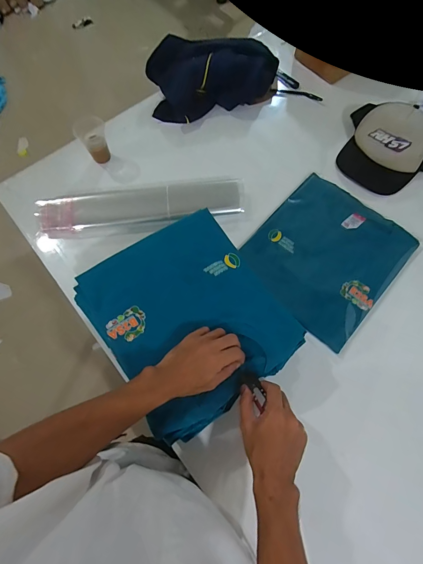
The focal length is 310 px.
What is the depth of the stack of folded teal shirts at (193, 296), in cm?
56.3
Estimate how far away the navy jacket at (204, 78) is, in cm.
78.5
